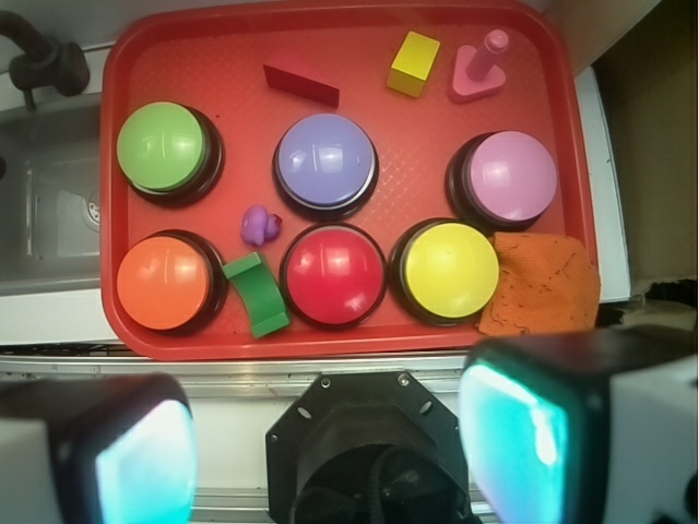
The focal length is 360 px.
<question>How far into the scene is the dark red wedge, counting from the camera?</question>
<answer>11.3 in</answer>
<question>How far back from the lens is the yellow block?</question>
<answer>11.3 in</answer>
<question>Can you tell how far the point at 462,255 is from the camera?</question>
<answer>10.6 in</answer>
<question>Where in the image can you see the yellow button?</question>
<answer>449,270</answer>
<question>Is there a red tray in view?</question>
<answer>yes</answer>
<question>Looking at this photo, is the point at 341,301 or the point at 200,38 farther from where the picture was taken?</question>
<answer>the point at 200,38</answer>
